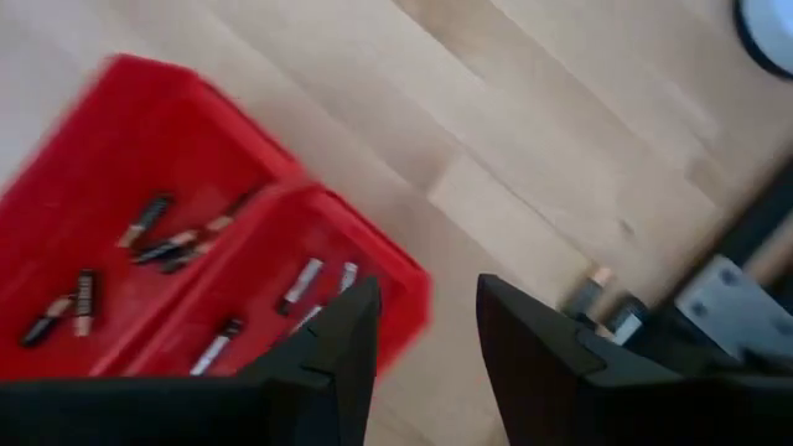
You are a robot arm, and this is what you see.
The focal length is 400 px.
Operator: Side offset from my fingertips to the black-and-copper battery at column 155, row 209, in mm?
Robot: 185 millimetres to the left
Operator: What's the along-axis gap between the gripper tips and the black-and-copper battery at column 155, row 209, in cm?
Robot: about 18.1 centimetres
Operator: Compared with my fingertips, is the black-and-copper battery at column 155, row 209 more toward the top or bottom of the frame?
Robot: top
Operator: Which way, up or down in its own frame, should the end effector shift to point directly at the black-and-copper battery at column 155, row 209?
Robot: down
